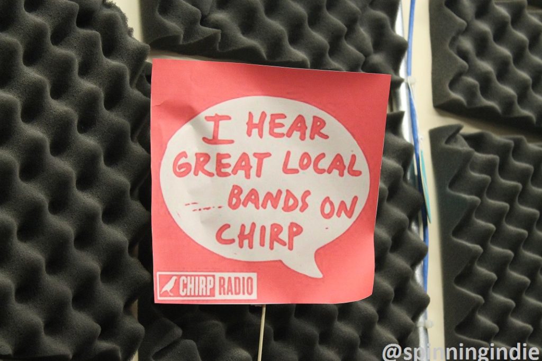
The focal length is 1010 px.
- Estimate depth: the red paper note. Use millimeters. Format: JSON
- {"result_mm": 877}
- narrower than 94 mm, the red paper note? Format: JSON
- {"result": false}
